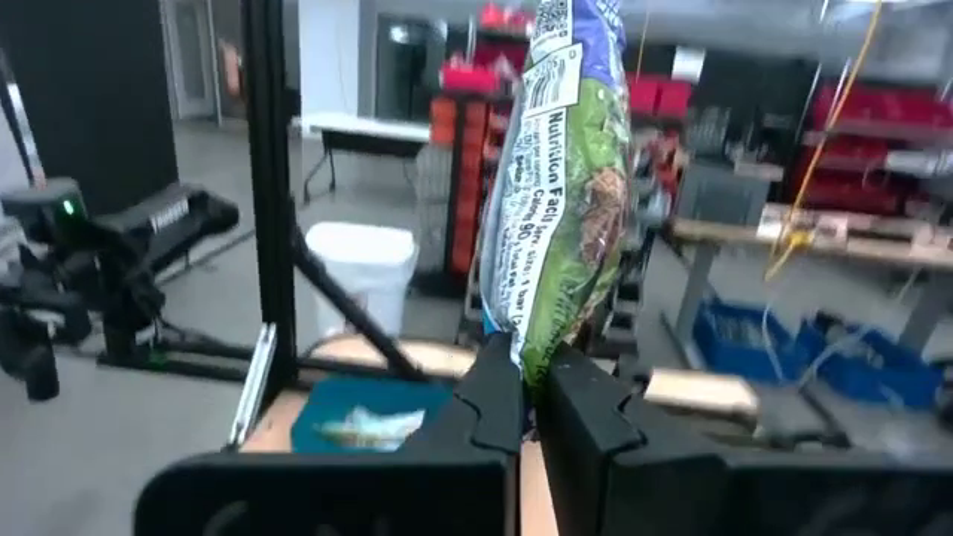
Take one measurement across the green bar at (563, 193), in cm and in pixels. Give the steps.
True span ≈ 3.1 cm
Edges: (495, 182), (628, 204)
Span in the image = √((628 − 495)² + (204 − 182)²) = 135 px
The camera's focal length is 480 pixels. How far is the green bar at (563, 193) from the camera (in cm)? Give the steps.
Distance = focal length × true span / span in the image = 480 × 3.1 / 135 = 11.0 cm
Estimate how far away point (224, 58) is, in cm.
453.8
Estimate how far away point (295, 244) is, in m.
0.625
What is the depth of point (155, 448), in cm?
160.4
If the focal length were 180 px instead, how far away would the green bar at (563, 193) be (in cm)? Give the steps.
Distance = focal length × true span / span in the image = 180 × 3.1 / 135 = 4.1 cm
